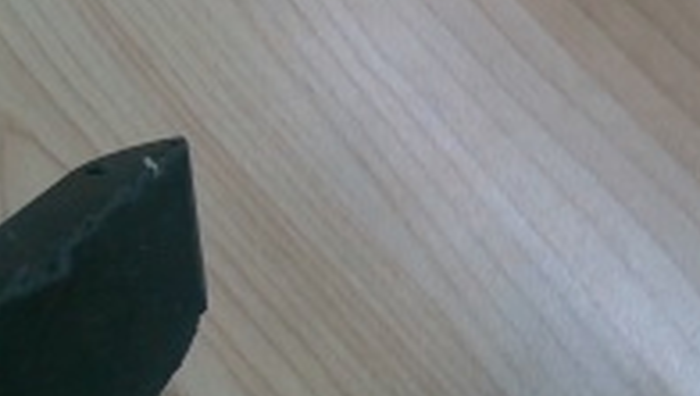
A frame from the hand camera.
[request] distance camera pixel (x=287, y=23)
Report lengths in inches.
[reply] 7.3 in from the camera.
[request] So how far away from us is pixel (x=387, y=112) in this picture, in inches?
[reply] 6.8 in, roughly.
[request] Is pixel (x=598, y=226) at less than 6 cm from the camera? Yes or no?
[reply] no
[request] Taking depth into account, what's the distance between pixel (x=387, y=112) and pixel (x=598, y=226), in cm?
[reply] It's about 5.2 cm.
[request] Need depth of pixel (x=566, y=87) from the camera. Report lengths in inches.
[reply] Close to 6.7 in.
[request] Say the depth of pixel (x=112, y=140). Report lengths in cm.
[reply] Roughly 17.7 cm.
